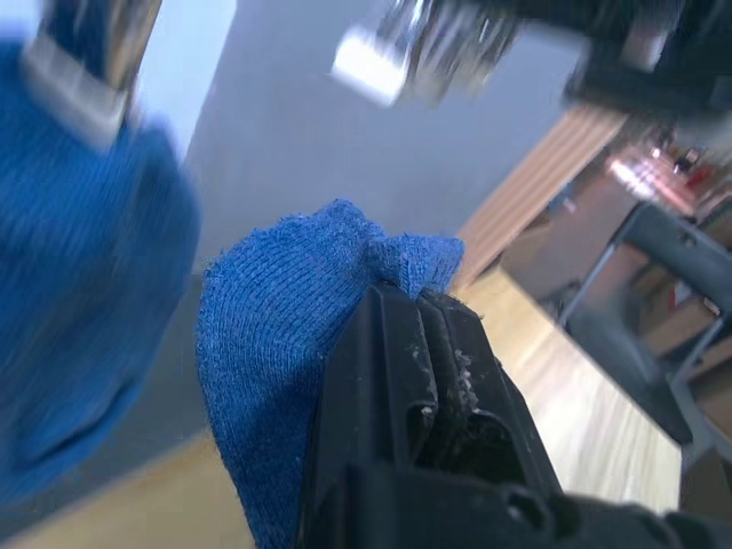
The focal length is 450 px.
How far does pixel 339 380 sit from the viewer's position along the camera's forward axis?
0.230 ft

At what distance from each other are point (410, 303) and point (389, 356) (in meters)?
0.02

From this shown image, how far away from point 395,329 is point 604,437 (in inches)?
17.89

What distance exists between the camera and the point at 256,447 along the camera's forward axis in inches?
3.39

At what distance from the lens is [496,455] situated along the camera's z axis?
60mm

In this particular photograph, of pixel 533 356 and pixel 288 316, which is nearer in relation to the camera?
pixel 288 316

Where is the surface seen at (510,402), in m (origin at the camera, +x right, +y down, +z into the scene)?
(0.022, 0.019, 0.066)

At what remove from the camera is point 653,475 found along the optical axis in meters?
0.42

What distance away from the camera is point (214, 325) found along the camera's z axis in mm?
97

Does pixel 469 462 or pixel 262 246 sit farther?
pixel 262 246

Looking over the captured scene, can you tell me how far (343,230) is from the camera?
0.12 metres

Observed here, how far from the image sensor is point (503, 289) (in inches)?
21.25

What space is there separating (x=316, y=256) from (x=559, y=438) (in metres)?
0.39

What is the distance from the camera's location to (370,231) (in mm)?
119

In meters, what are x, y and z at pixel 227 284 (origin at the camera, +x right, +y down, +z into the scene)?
(-0.030, 0.002, 0.100)

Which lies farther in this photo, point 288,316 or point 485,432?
point 288,316
